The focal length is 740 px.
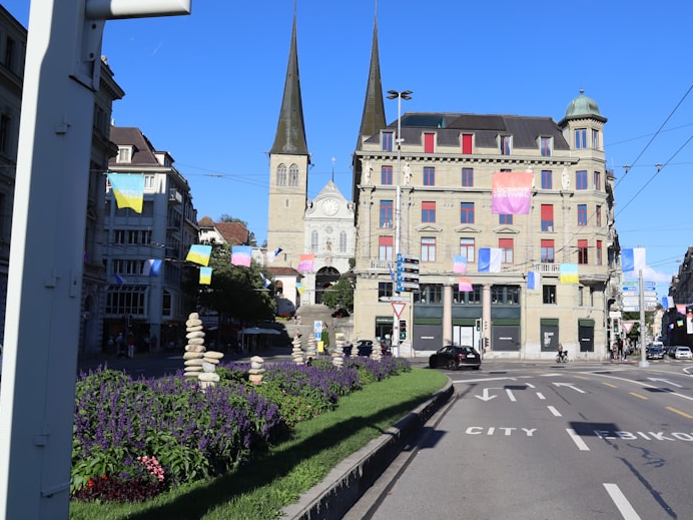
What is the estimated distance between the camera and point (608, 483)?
8.97 m

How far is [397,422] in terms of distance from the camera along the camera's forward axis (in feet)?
42.3

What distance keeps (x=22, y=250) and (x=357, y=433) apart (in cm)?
740

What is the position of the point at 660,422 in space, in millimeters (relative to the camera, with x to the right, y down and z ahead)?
(6773, 3503, 15659)

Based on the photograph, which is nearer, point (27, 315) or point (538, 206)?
point (27, 315)

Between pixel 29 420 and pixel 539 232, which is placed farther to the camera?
pixel 539 232

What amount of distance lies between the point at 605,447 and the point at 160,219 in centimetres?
5643

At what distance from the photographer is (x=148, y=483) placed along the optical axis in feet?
21.3

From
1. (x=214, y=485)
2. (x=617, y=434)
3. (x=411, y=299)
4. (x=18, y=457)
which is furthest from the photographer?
(x=411, y=299)

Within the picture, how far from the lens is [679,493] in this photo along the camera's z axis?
27.3 ft

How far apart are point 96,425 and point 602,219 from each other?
194 feet

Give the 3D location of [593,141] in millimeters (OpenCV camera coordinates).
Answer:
(20845, -9978, 61317)

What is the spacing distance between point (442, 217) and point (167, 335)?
28166mm

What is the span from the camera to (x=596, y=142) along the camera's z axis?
61.5 metres

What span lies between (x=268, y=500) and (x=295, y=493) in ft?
1.14

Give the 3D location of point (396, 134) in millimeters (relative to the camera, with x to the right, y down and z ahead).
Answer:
(4092, -10253, 60579)

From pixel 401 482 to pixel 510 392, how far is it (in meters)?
16.5

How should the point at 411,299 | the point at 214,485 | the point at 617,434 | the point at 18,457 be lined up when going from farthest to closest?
the point at 411,299, the point at 617,434, the point at 214,485, the point at 18,457

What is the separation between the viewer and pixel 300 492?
268 inches

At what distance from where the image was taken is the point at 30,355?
406 cm

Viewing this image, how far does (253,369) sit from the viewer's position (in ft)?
44.4

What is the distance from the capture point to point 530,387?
27392 millimetres
